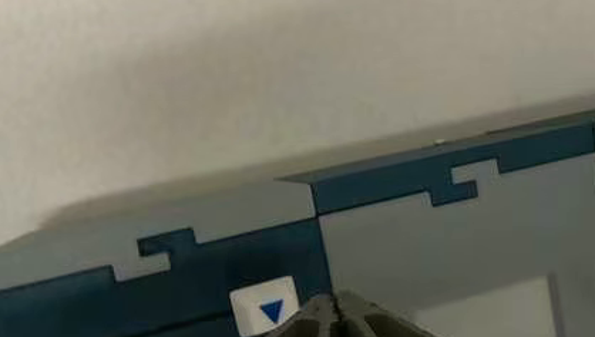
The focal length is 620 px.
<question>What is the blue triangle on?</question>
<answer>The blue triangle is on a small white square piece.</answer>
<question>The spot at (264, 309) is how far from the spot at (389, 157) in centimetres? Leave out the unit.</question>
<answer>7.0</answer>
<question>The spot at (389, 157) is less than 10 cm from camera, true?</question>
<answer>no</answer>
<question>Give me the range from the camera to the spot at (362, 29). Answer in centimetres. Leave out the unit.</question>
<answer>28.0</answer>
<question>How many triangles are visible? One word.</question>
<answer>One</answer>
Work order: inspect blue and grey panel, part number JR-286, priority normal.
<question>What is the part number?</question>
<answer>JR-286</answer>
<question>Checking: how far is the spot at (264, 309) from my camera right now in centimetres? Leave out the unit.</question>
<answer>17.8</answer>
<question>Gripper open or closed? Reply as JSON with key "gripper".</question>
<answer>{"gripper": "closed"}</answer>
